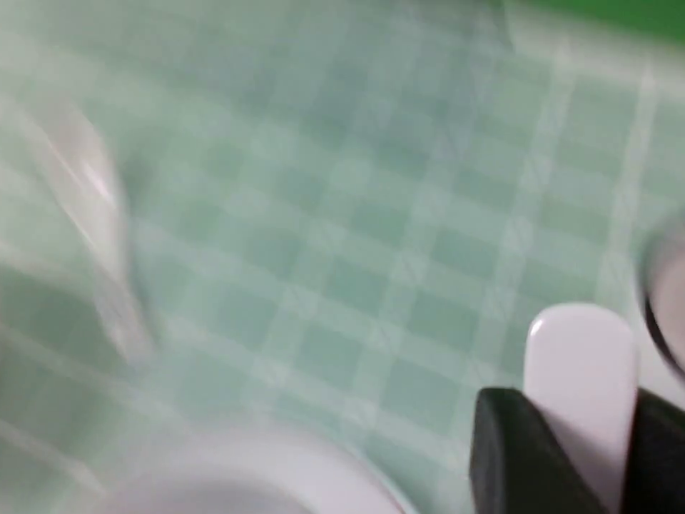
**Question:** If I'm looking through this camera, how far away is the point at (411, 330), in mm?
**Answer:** In this image, the depth of the point at (411, 330) is roughly 335 mm.

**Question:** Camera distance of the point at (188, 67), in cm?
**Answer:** The estimated depth of the point at (188, 67) from the camera is 42.0 cm.

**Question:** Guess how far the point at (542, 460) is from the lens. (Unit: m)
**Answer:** The distance from the camera to the point at (542, 460) is 0.083 m.

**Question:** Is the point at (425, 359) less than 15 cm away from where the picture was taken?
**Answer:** no

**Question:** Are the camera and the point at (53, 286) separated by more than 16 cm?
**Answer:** yes

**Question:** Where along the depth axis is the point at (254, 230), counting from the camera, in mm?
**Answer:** The camera sees the point at (254, 230) at a depth of 365 mm.

